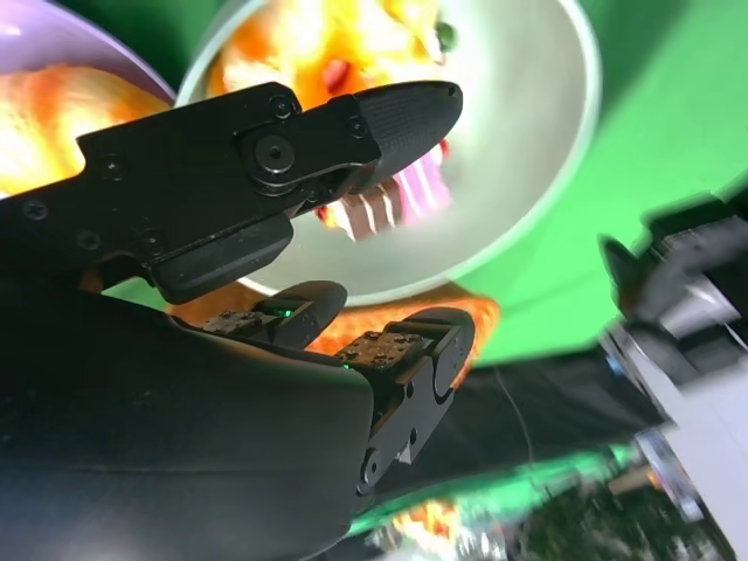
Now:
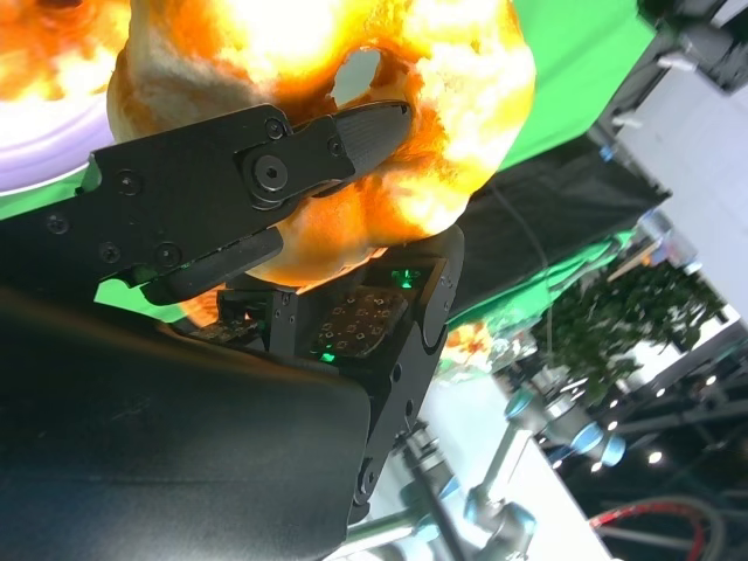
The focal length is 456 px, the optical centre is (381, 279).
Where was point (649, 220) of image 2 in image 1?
[647, 441]
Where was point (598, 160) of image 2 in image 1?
[605, 369]
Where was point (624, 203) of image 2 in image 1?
[625, 418]
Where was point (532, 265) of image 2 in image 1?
[517, 455]
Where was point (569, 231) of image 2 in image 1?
[563, 432]
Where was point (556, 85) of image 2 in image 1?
[558, 302]
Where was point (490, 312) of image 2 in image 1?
[465, 495]
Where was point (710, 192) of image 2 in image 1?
[723, 423]
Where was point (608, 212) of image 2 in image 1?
[605, 421]
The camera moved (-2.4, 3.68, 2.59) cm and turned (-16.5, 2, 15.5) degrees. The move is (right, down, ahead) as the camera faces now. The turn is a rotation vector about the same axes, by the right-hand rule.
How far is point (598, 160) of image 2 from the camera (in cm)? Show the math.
Same point in image 1: (605, 369)
Lens distortion: small
Without the rotation = (605, 369) rotated by (16.5, -2, -15.5) degrees = (584, 177)
Disparity in y = 177 - 160 = 17 px
Pixels from centre = 177 - 279 = -102 px
Depth = (focal length · move down - pixels from centre · move ahead) / disparity = (456 · 3.68 - (-102) · 2.59) / 17 = (1678.08 - (-264.18)) / 17 = 1942.26 / 17 = 114.3 cm
